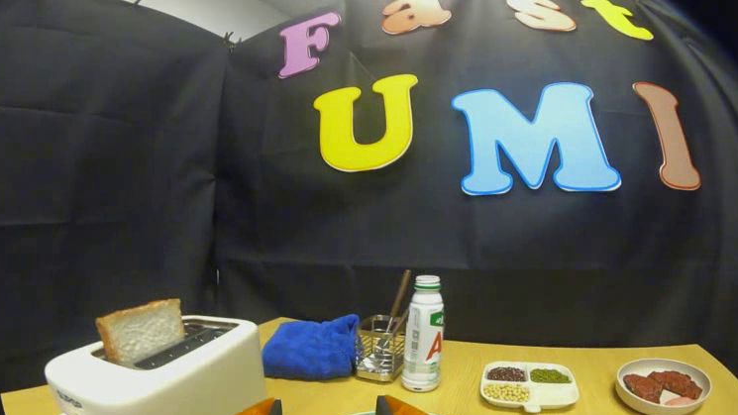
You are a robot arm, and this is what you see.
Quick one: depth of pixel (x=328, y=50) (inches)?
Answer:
About 36.9 inches
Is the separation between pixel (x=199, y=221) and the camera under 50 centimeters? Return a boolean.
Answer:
False
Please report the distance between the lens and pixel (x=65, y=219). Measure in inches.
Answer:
About 22.7 inches
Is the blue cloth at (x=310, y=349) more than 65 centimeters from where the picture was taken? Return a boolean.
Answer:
False
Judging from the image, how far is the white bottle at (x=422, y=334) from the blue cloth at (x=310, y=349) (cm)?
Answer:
About 19.6 centimeters
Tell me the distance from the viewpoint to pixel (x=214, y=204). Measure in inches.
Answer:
About 41.9 inches
